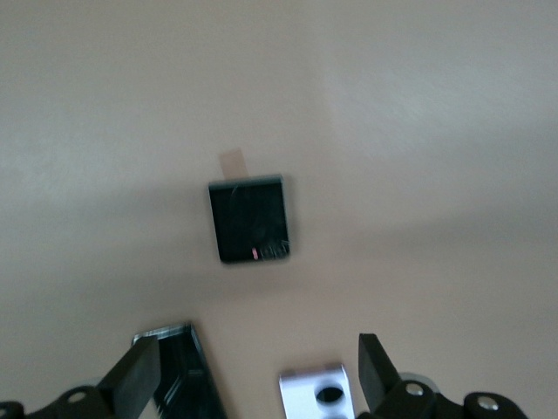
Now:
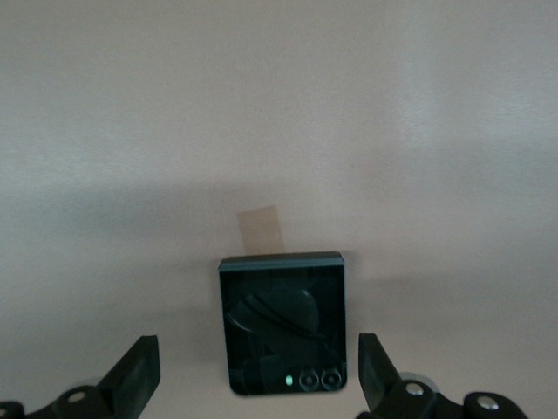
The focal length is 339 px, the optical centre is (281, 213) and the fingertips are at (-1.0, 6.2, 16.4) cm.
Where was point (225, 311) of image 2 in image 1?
[214, 211]
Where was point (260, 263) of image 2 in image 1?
[232, 181]
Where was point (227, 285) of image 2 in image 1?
[214, 197]
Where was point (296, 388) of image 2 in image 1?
[259, 256]
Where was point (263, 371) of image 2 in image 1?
[239, 246]
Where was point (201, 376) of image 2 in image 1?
[202, 264]
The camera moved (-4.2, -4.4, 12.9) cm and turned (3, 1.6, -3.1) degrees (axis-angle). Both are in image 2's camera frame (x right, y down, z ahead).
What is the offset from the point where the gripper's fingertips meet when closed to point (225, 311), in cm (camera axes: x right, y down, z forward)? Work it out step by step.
Match in image 1: (214, 211)
Lens distortion: small
With the camera's turn undone = (214, 211) rotated by (-3, -1.6, 3.1) degrees = (204, 225)
Parallax in y = 225 - 311 = -86 px
Pixels from centre = 225 - 213 = 12 px
Depth = (focal length × move down - pixels from centre × move ahead) / parallax = (339 × (-4.4) - 12 × 12.9) / (-86) = (-1491.6 - 154.8) / (-86) = -1646.4 / (-86) = 19.1 cm
Right of the camera = (x - centre x) × depth / focal length = (225 - 281) × 19.1 / 339 = -3.2 cm
Down from the camera = (y - centre y) × depth / focal length = (311 - 213) × 19.1 / 339 = 5.5 cm
From the fingertips = (right, down, depth) - fingertips = (-3.2, 5.5, 19.1) - (-1.0, 6.2, 16.4) = (-2.2, -0.7, 2.7) cm
Between the fingers? no
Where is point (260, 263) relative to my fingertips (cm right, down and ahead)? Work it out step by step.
Match in image 1: (232, 181)
Lens distortion: small
With the camera's turn undone = (232, 181) rotated by (-3, -1.6, 3.1) degrees = (224, 196)
Parallax in y = 196 - 263 = -67 px
Pixels from centre = 196 - 213 = -17 px
Depth = (focal length × move down - pixels from centre × move ahead) / parallax = (339 × (-4.4) - (-17) × 12.9) / (-67) = (-1491.6 - (-219.3)) / (-67) = -1272.3 / (-67) = 19.0 cm
Right of the camera = (x - centre x) × depth / focal length = (260 - 281) × 19.0 / 339 = -1.2 cm
Down from the camera = (y - centre y) × depth / focal length = (263 - 213) × 19.0 / 339 = 2.8 cm
From the fingertips = (right, down, depth) - fingertips = (-1.2, 2.8, 19.0) - (-1.0, 6.2, 16.4) = (-0.2, -3.4, 2.6) cm
Between the fingers? no
